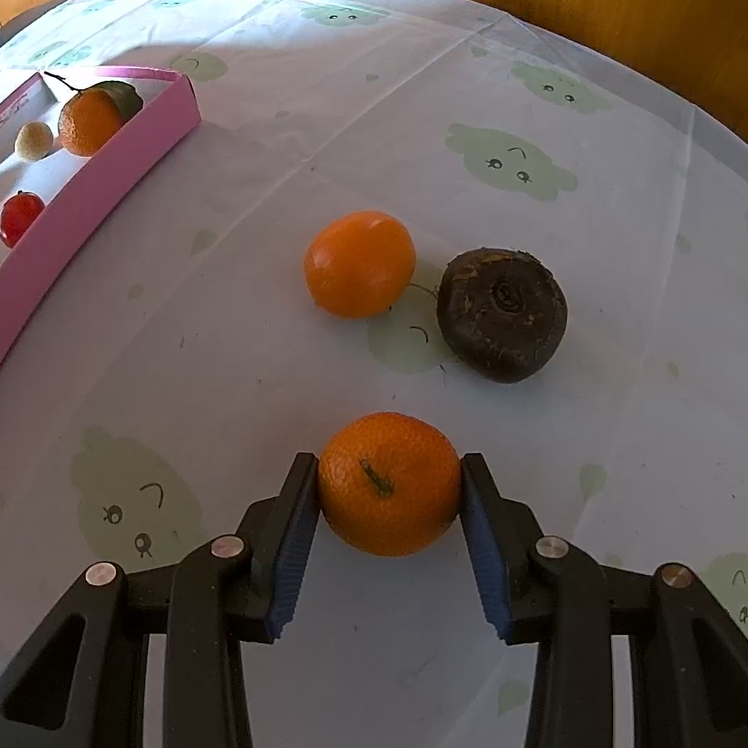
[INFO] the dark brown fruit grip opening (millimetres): 44
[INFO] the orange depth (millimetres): 102
